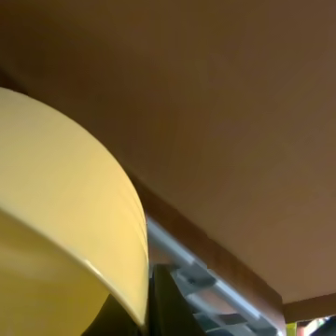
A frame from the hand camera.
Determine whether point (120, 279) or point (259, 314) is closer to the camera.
point (120, 279)
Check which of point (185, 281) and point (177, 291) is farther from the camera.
point (185, 281)
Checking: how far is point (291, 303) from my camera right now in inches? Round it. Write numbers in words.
twenty-two inches
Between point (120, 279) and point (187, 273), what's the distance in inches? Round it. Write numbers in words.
nine inches
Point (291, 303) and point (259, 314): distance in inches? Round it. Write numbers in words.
eleven inches
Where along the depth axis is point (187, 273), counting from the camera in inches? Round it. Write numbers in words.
eleven inches
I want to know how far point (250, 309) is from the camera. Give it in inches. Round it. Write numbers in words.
twelve inches
